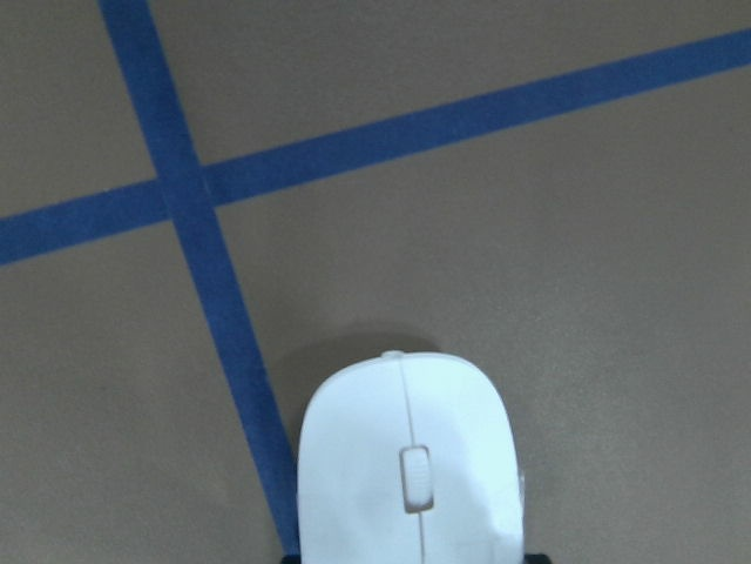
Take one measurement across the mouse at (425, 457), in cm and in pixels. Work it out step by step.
Physical span ≈ 5.8 cm
Edges: (298, 457), (515, 457)
Apparent span = 515 − 298 = 217 px
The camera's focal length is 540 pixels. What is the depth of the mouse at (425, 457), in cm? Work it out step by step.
Depth = focal length × physical span / apparent span = 540 × 5.8 / 217 = 14.4 cm
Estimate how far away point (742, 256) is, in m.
0.17
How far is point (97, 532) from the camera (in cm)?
14.8
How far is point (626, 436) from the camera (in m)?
0.17
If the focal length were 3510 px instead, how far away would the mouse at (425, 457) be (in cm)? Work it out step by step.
Depth = focal length × physical span / apparent span = 3510 × 5.8 / 217 = 93.8 cm
